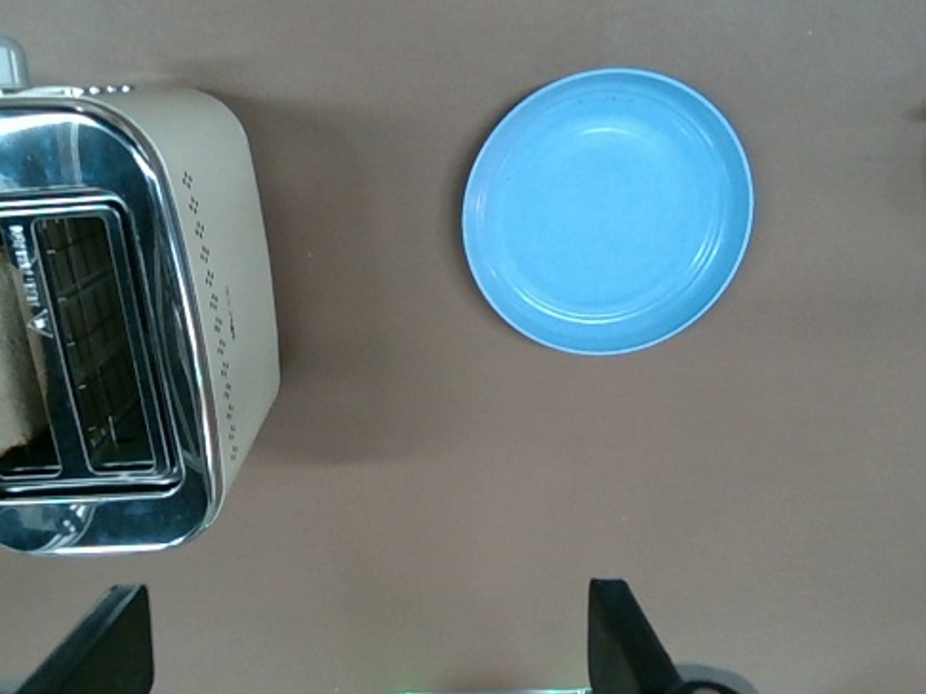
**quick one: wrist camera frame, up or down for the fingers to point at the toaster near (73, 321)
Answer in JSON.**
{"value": "up"}

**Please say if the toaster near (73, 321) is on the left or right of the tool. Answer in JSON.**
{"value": "left"}

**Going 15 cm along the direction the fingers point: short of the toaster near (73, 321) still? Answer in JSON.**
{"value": true}

